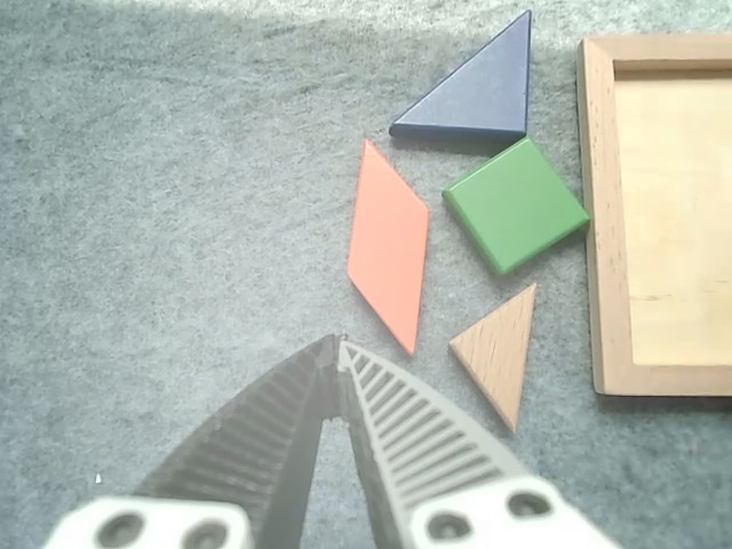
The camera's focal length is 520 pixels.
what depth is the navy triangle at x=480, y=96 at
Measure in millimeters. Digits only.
178
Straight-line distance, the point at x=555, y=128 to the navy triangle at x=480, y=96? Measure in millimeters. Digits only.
30
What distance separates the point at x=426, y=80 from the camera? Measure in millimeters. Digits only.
191
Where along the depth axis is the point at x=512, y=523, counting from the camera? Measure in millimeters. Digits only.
70
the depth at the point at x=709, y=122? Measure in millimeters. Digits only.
178
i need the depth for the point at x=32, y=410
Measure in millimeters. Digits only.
182
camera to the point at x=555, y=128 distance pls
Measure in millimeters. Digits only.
185
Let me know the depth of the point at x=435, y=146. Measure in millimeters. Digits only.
186
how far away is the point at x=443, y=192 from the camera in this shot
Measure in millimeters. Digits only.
177
